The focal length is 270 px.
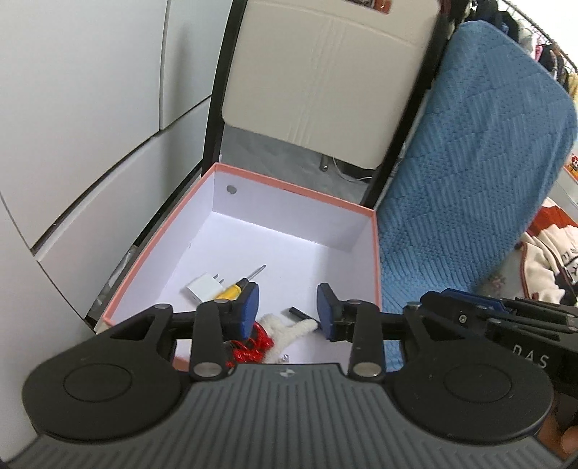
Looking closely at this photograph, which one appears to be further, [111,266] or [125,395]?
[111,266]

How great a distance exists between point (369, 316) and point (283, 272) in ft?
1.317

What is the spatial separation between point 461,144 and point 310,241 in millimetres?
351

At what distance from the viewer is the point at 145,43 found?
328 mm

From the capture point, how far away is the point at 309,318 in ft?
1.356

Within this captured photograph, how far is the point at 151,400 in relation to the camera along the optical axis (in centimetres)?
4.6

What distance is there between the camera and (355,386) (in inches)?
2.16

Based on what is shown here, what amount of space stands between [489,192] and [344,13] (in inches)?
16.59

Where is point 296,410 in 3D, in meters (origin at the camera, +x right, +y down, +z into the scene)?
(0.001, 0.038, 0.048)

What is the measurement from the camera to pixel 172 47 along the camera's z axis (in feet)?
1.320

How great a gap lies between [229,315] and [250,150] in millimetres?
1541

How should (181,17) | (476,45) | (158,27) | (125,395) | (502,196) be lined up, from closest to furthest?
(125,395)
(476,45)
(158,27)
(181,17)
(502,196)

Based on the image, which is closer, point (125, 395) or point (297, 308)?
point (125, 395)

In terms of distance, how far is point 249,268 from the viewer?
0.475 m

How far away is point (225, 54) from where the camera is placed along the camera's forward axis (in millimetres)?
392

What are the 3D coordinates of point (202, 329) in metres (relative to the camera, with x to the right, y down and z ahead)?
(-0.028, 0.032, 0.079)

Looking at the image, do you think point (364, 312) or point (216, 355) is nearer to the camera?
point (216, 355)

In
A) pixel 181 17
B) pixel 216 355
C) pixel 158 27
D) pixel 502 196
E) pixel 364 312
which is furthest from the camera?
pixel 502 196

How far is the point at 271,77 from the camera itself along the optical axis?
411 mm

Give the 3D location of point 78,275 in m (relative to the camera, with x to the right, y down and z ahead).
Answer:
(-0.361, 0.079, 0.358)

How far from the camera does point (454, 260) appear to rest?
539 mm

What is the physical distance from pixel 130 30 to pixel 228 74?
19.7 cm

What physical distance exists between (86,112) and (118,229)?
25.2 centimetres
